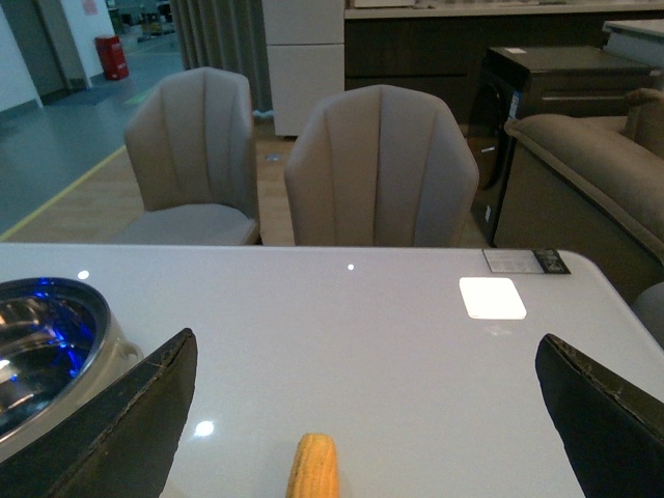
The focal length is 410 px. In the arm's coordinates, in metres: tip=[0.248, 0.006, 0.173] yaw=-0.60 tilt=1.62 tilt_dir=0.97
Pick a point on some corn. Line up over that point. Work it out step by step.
Corn: at (313, 468)
Going straight down, the gripper lands: below the picture
Gap right in the picture ≈ -0.034 m
Gap up in the picture ≈ 0.163 m
Picture right, in the arm's axes = (cos(yaw), sin(yaw)) = (cos(-0.60), sin(-0.60)) = (0.825, -0.565)
Picture up, in the arm's axes = (-sin(yaw), cos(yaw)) = (0.565, 0.825)
Move = gap right × picture right + gap up × picture up = -0.034 × (0.825, -0.565) + 0.163 × (0.565, 0.825) = (0.064, 0.154) m
New position = tip + move = (0.248, 0.006) + (0.064, 0.154) = (0.312, 0.160) m
Distance to move = √(0.064² + 0.154²) = 0.167 m
Lined up to begin with (within 0.02 m)? 0.167 ≥ 0.02, so no
